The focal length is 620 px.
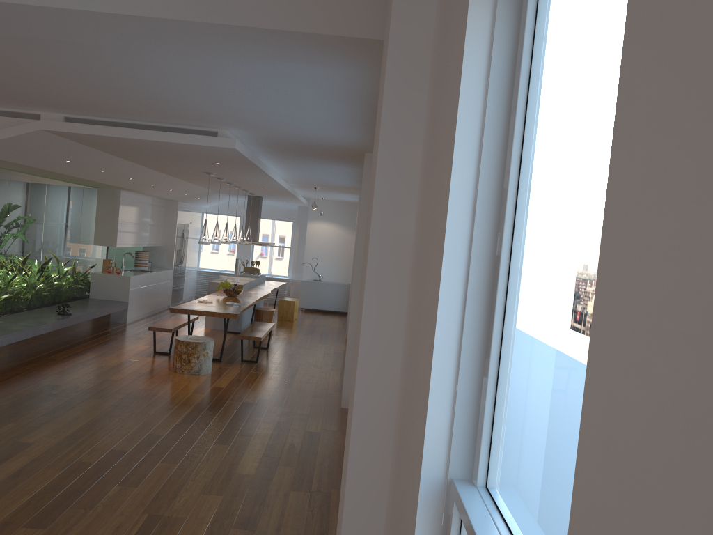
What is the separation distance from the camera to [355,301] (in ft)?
21.4

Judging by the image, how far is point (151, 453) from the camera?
475cm

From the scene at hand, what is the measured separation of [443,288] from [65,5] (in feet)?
7.42

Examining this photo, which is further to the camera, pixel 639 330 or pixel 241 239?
pixel 241 239

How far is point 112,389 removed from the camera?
6.42 meters

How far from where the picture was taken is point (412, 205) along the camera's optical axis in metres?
1.79

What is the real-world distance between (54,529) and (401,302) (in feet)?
9.33

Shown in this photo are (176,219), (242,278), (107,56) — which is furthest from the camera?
(176,219)

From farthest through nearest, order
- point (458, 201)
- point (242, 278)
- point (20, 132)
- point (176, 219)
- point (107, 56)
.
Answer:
point (176, 219)
point (242, 278)
point (20, 132)
point (107, 56)
point (458, 201)

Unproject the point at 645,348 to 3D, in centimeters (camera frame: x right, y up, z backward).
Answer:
(17, -5, -36)

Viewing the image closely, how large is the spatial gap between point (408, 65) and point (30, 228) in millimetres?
8156

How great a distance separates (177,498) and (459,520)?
3.34 meters

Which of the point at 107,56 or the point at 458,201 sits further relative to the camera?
the point at 107,56

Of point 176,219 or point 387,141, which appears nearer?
point 387,141

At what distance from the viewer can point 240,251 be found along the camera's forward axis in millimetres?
15674

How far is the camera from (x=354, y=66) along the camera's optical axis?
9.90 ft

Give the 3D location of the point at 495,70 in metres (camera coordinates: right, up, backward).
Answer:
(0.26, 0.37, -1.15)

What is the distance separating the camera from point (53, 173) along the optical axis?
7901mm

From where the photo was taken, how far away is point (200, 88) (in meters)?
4.17

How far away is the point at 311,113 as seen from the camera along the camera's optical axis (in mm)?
4657

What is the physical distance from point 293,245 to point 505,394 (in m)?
14.7

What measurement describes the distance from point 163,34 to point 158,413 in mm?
3961

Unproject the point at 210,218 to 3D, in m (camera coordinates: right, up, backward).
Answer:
(-3.72, 1.25, -15.77)
